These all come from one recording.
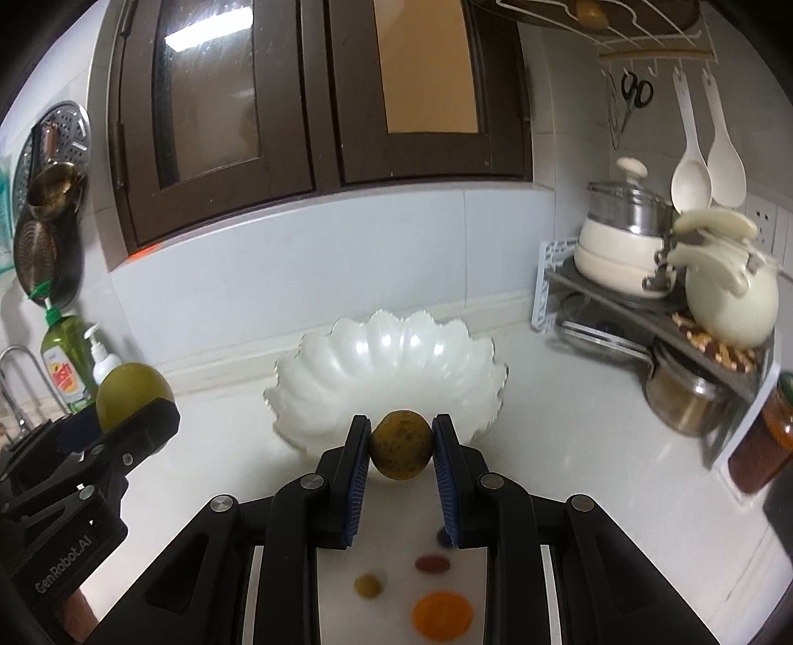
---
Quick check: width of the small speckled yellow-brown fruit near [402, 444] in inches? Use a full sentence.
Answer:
The real-world width of the small speckled yellow-brown fruit near [402, 444] is close to 0.9 inches.
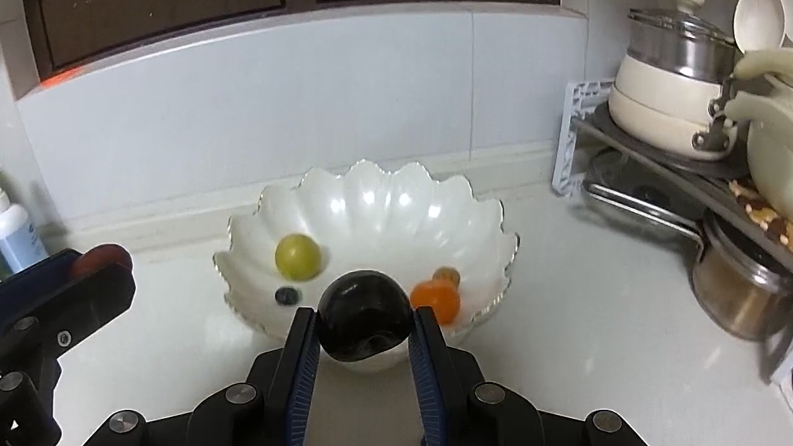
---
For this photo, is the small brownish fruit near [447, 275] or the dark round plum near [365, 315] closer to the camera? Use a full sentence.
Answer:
The small brownish fruit near [447, 275] and the dark round plum near [365, 315] differ in depth, and the closer of them is the dark round plum.
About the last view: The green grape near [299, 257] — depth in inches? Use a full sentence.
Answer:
Along the camera's viewing axis, the green grape near [299, 257] is 15.5 inches out.
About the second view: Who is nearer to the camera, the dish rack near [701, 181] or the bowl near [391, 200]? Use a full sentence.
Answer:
Of the two, the dish rack near [701, 181] and the bowl near [391, 200], the one nearest the camera is the dish rack.
